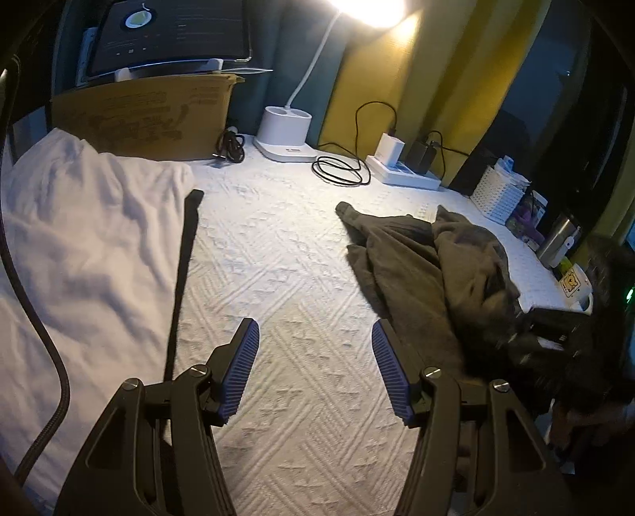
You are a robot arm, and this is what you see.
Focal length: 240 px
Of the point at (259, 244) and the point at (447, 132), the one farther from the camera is the point at (447, 132).
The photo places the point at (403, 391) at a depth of 70mm.
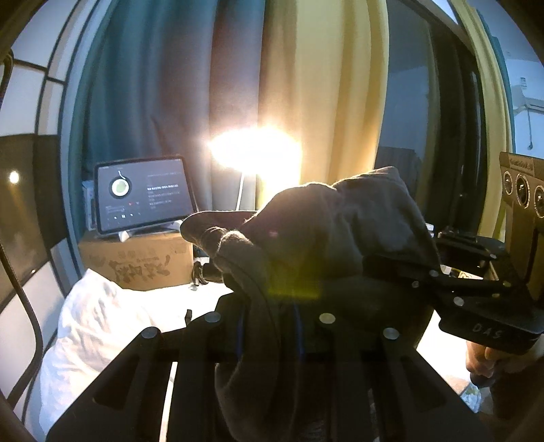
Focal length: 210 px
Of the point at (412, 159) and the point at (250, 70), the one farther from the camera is the point at (412, 159).
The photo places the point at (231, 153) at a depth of 424mm.
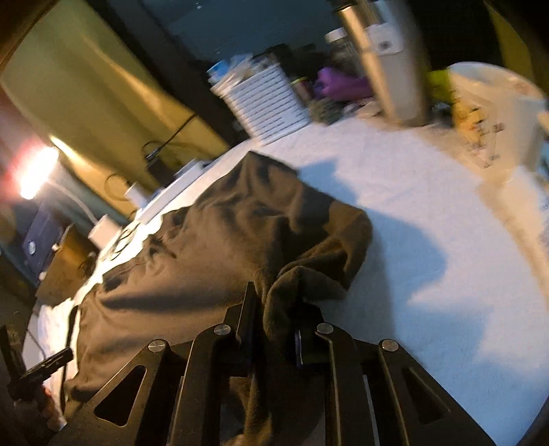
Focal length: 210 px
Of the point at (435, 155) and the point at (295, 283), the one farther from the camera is the point at (435, 155).
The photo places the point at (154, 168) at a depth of 375mm.
